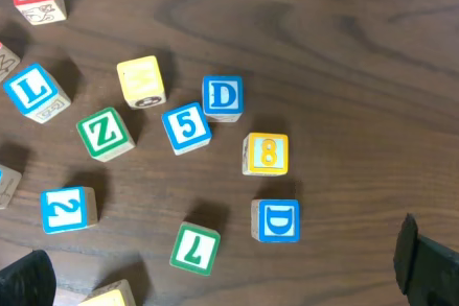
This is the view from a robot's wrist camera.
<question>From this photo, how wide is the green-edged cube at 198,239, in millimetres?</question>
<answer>about 30 millimetres</answer>
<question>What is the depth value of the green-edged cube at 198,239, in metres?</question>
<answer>about 0.245 metres</answer>
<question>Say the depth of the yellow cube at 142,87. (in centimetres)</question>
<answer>about 25.8 centimetres</answer>
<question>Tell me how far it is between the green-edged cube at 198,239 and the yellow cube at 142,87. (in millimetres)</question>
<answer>about 121 millimetres</answer>
